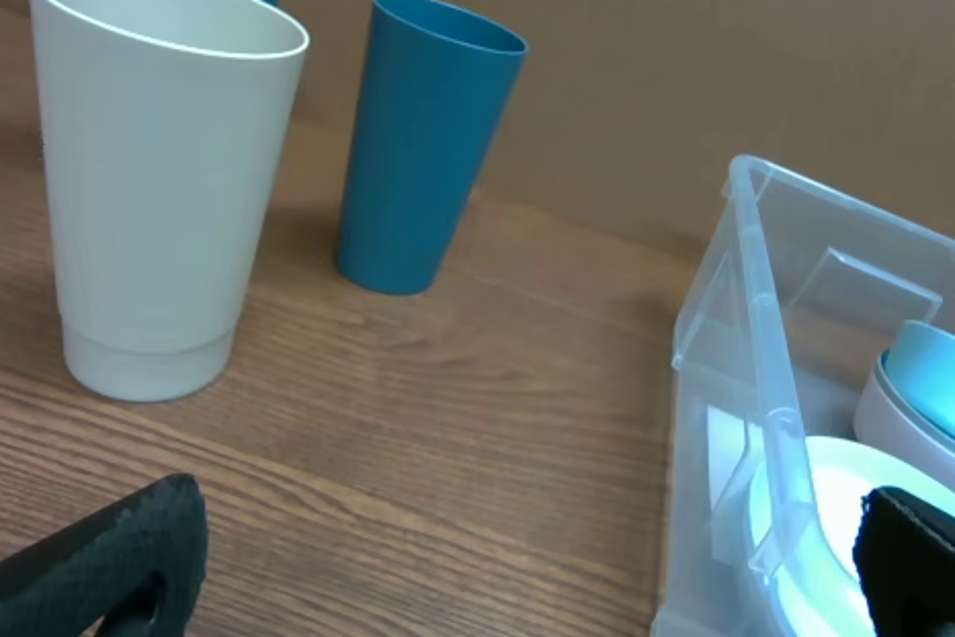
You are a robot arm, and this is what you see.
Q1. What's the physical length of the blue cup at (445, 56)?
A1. 18.0 cm

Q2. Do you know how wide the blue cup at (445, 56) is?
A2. 7.5 cm

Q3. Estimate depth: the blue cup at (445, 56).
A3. 33.7 cm

